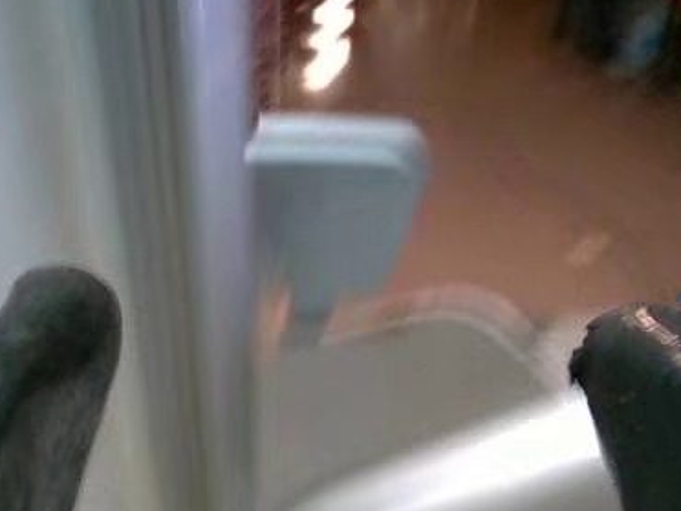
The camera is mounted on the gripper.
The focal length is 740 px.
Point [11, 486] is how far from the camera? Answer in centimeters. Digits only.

6.4

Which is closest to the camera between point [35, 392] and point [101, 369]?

point [35, 392]

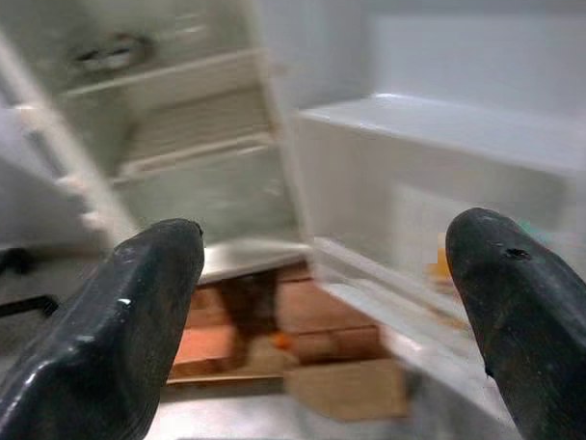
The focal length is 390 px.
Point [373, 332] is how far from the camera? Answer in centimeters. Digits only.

83.5

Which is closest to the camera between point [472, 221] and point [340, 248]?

point [472, 221]

